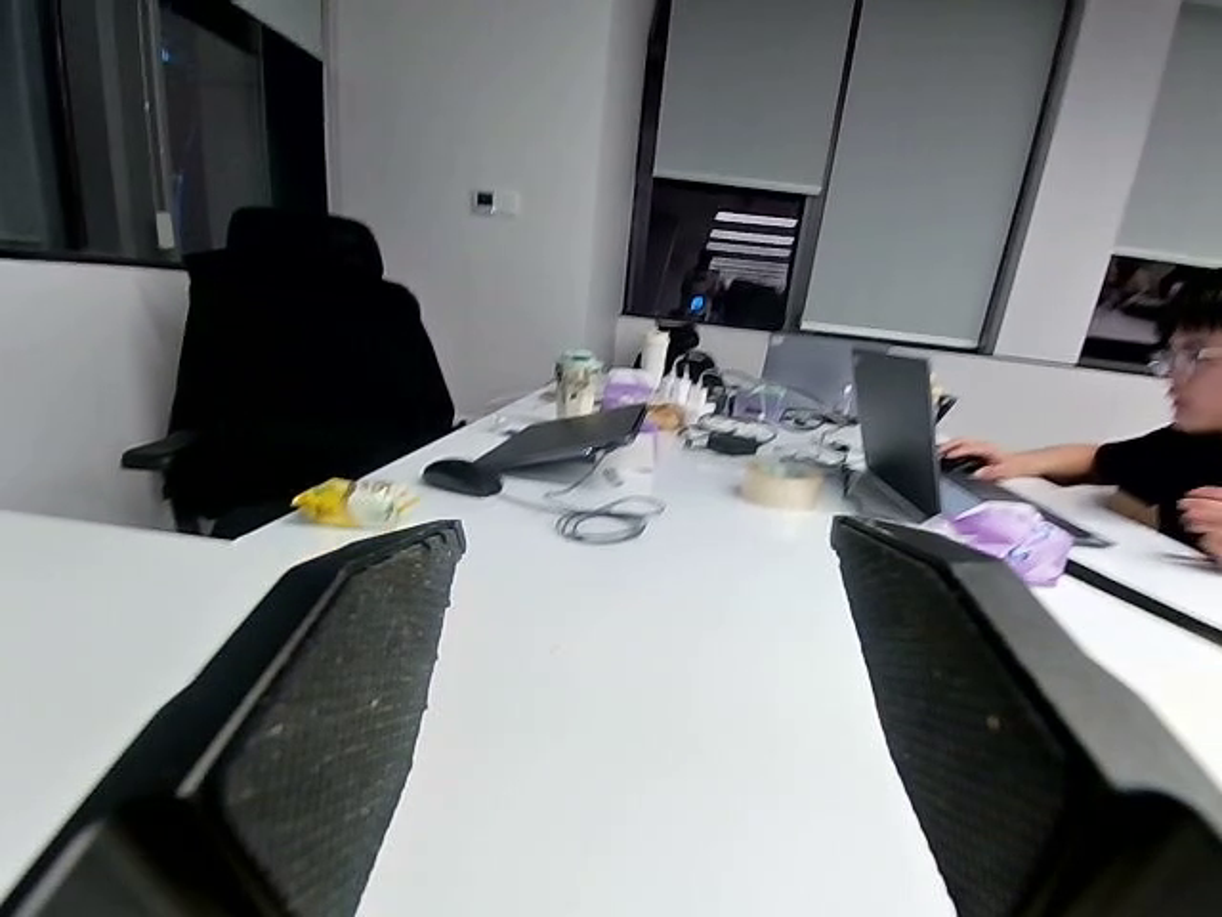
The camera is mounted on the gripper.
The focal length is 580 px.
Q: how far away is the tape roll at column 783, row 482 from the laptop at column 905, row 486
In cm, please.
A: 23.5 centimetres
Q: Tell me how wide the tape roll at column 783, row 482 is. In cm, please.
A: 10.6 centimetres
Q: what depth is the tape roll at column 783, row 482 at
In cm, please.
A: 79.0 centimetres
